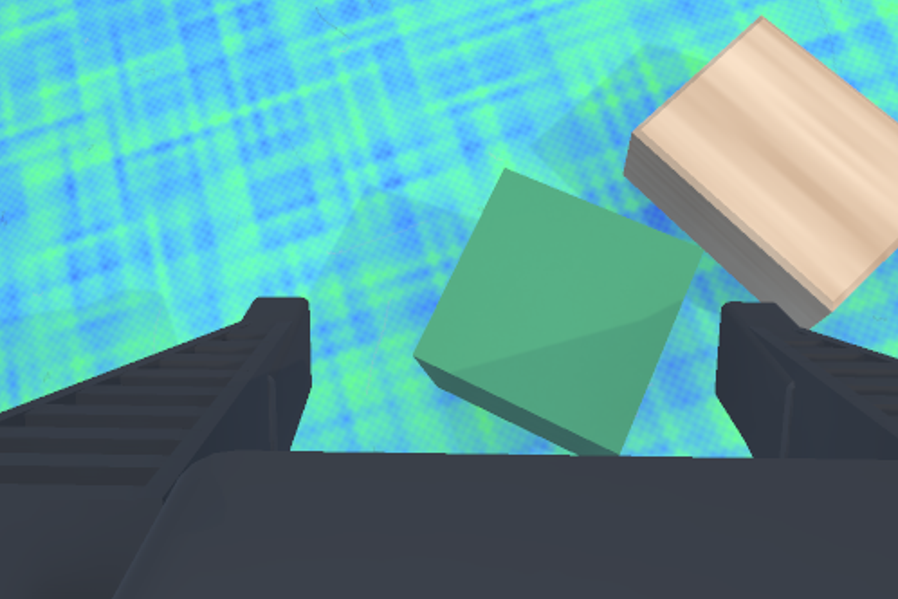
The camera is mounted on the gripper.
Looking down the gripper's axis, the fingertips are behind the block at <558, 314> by 0.008 meters.
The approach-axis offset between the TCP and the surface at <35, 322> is 0.052 meters.
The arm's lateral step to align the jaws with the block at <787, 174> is 0.051 meters to the right.
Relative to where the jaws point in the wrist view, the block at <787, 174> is 0.022 meters up.
